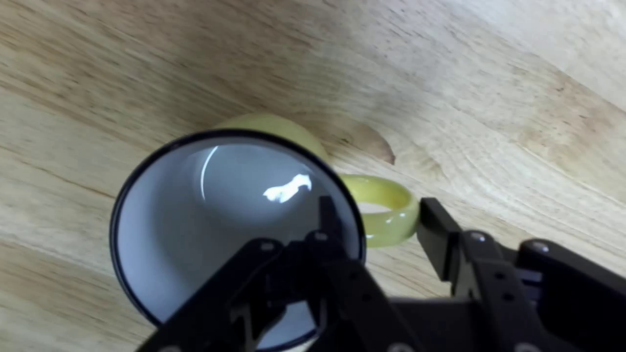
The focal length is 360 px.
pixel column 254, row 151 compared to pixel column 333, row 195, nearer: Pixel column 333, row 195.
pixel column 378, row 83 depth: 22.3 centimeters.
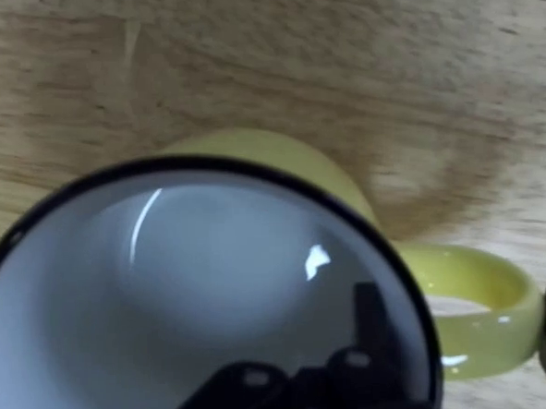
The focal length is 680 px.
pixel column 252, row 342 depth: 21.5 centimeters.
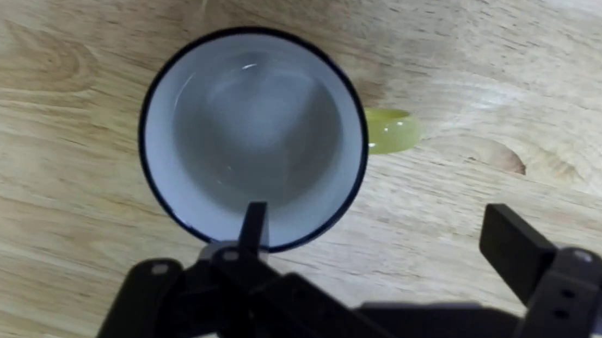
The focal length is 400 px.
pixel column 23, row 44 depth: 23.8 centimeters.
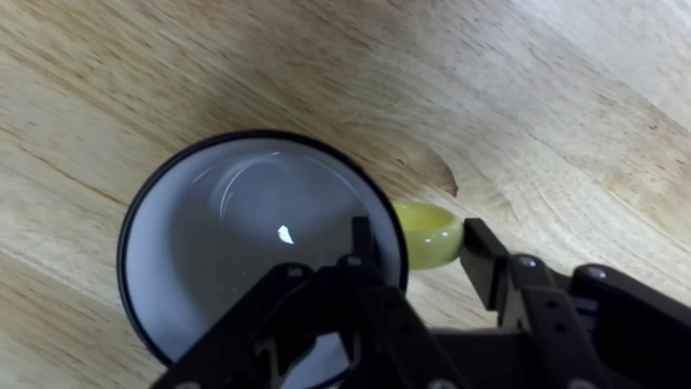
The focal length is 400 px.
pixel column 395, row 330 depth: 8.8 centimeters.
